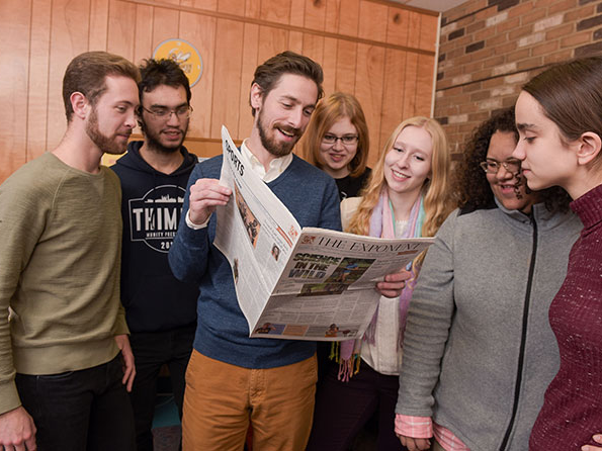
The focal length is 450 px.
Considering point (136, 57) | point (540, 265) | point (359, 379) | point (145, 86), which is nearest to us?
point (540, 265)

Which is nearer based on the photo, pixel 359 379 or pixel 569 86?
pixel 569 86

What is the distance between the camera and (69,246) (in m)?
1.39

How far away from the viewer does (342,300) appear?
1264mm

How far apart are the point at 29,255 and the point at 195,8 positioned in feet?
8.43

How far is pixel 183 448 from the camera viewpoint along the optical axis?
152 centimetres

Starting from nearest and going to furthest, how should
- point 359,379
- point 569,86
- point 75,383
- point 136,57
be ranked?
point 569,86 → point 75,383 → point 359,379 → point 136,57

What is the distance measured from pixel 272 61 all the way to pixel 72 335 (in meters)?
1.08

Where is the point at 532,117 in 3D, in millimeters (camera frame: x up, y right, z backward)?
(222, 477, -919)

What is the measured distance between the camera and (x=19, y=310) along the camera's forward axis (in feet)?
4.45

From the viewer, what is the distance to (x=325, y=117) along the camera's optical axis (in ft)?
7.32

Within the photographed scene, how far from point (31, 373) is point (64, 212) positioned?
1.59ft

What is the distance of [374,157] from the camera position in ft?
13.1

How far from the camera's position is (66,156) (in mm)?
1445

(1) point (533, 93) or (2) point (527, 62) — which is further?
(2) point (527, 62)

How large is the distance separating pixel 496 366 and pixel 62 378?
126 centimetres

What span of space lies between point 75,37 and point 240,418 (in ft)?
9.17

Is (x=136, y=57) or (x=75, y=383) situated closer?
(x=75, y=383)

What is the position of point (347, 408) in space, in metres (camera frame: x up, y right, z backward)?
(-0.67, 0.17, -1.64)

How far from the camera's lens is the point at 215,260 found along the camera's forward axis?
1.47 m

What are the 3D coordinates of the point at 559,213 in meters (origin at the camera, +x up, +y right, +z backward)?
(0.03, 0.68, -1.18)

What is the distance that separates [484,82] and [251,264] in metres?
3.18

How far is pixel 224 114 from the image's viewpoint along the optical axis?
347 centimetres
